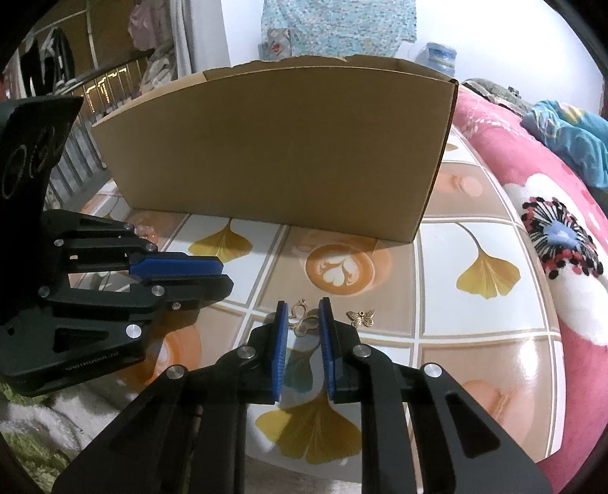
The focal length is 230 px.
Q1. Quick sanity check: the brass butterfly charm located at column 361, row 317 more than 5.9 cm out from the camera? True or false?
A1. true

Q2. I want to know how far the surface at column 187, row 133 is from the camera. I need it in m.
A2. It's about 0.123 m away.

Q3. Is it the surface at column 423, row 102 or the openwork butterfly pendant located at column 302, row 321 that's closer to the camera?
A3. The surface at column 423, row 102 is the nearer one.

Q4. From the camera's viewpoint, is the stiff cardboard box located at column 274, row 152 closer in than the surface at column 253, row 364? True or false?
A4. false

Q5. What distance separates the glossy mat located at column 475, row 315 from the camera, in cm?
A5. Its depth is about 10.3 cm.

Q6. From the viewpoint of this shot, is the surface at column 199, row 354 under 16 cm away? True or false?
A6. true

